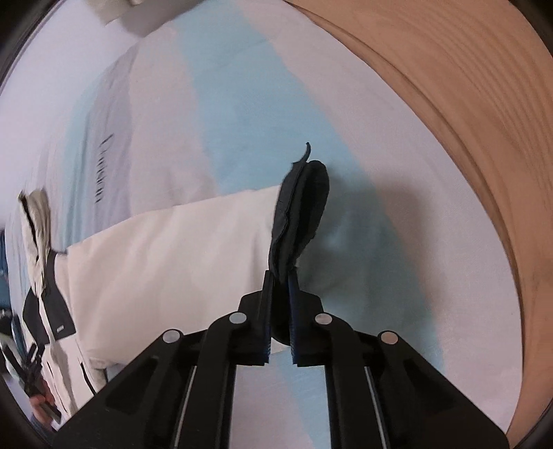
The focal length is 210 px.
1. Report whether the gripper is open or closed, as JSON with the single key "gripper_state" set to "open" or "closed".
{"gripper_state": "closed"}
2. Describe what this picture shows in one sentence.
A black two-fingered gripper is over the dark end of a cream piece of fabric that looks like a garment sleeve, lying on a pale striped cloth beside a wooden edge.
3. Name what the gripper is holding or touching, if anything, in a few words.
black end of a cream fabric piece
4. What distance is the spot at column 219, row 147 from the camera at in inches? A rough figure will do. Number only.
9
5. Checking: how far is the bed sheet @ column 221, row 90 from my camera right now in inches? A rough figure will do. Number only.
10
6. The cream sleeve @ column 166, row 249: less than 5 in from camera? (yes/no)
no
